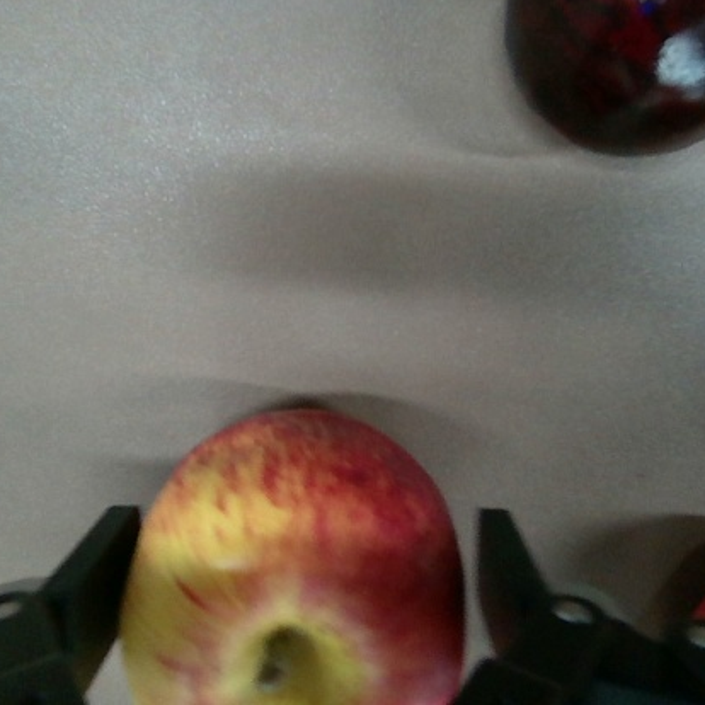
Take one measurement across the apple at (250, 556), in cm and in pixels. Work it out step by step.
True size ≈ 6.4 cm
Edges: (135, 556), (458, 556)
Apparent size = 458 − 135 = 323 px
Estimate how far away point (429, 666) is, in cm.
12.3
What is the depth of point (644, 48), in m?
0.116
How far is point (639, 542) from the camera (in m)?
0.182
